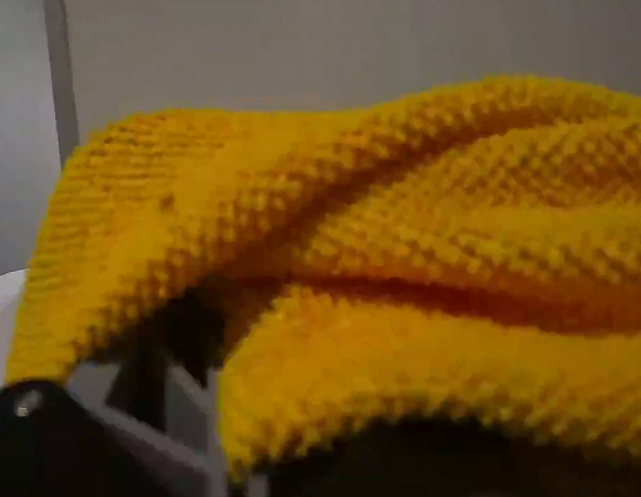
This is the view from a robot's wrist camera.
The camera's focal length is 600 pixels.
1. depth of the spot at pixel [313, 441]
Report lengths in centimeters.
7.3 cm
2. Estimate the camera's range to the cloth at pixel [520, 263]. Report lengths in centimeters.
8.2 cm
3. Find how much deeper the spot at pixel [0, 245] is than the spot at pixel [250, 220] in this image. Report lengths in centimeters.
281.5 cm
4. The spot at pixel [289, 32]: less than 30 cm from camera? Reply YES or NO.
NO
5. is the spot at pixel [63, 419] further away than 3 cm from cam
Reply YES or NO.
YES
6. Where along the depth axis is the spot at pixel [242, 436], counting from the camera (centimeters)?
7.4 cm
7. How far back from the lens is the spot at pixel [51, 15] (centimeters)?
78.2 cm
